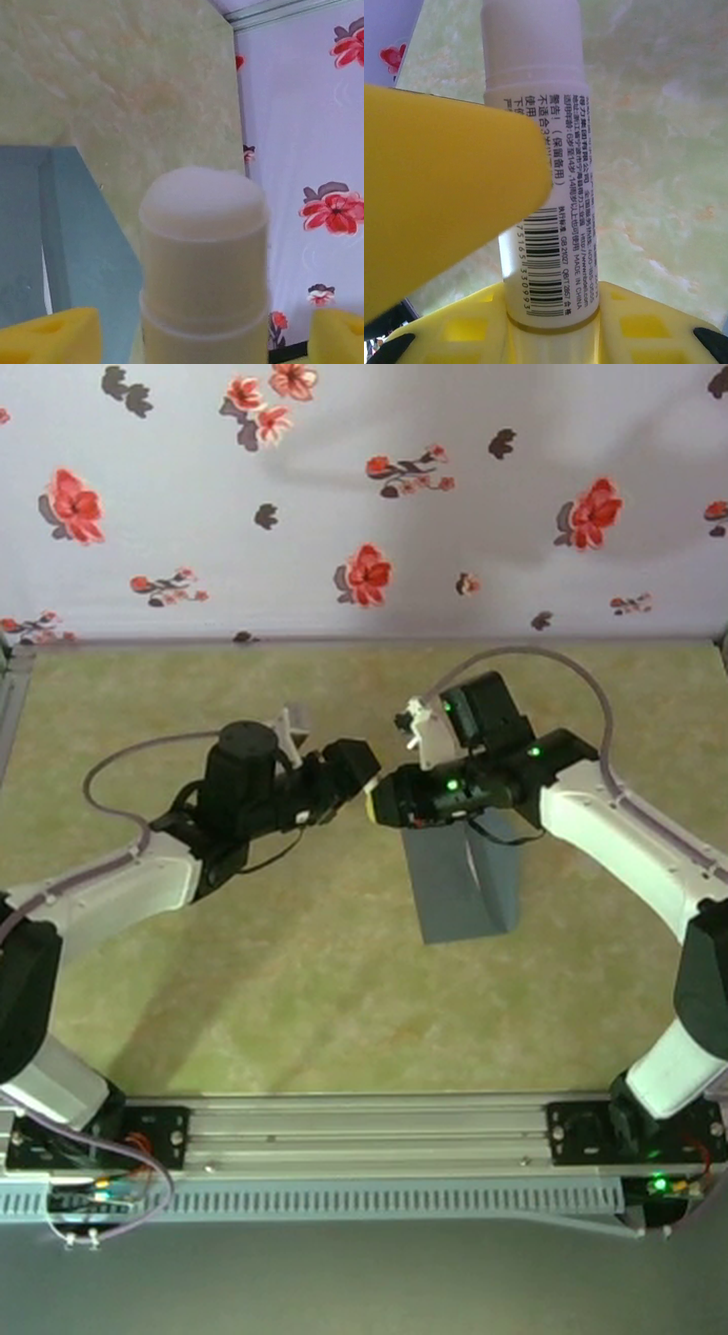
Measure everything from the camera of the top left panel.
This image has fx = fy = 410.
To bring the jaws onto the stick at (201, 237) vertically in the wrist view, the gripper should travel 1.1 in up.
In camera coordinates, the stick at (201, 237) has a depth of 2.9 in.
